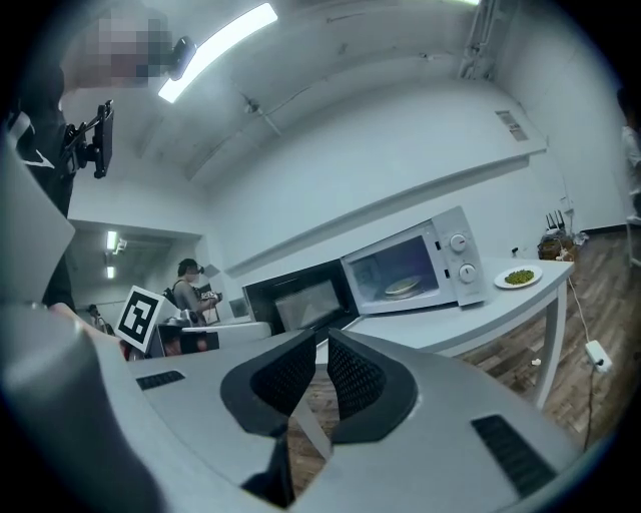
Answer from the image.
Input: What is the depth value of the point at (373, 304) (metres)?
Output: Roughly 0.531 metres from the viewpoint.
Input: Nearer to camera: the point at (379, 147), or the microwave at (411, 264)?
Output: The nearer one is the microwave at (411, 264).
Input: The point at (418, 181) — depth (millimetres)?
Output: It's roughly 1356 millimetres from the lens.
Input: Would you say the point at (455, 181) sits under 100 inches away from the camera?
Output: Yes
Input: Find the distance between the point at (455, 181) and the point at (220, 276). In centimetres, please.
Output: roughly 334.3 centimetres
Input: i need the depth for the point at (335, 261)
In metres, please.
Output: Depth: 0.554 metres.
